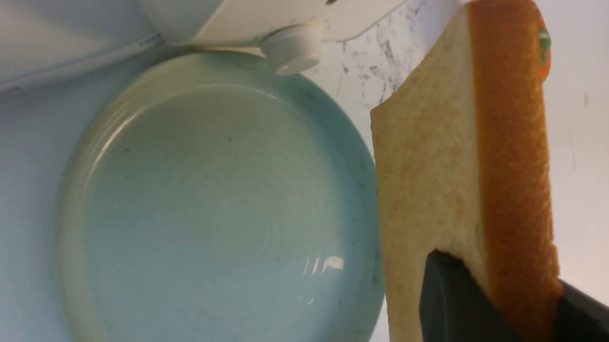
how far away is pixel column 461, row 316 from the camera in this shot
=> Close to 8.7 cm.
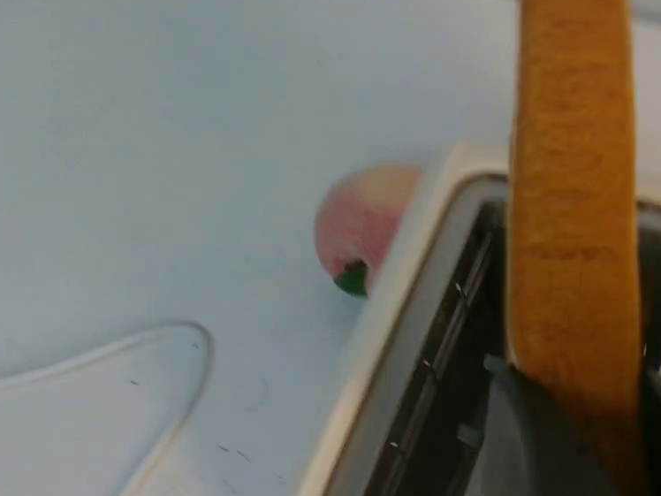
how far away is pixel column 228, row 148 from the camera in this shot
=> Close to 62.4 cm.
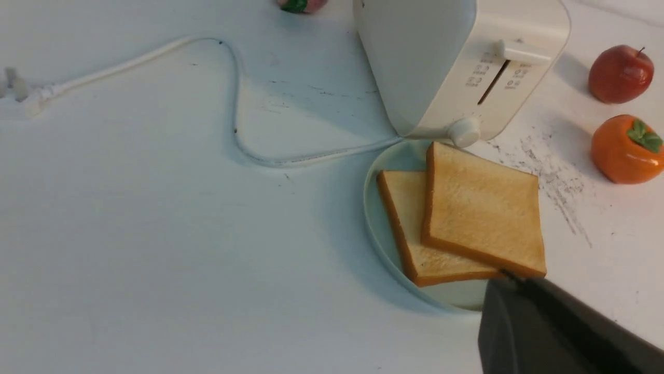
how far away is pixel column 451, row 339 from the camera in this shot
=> Close to 38.5 cm.
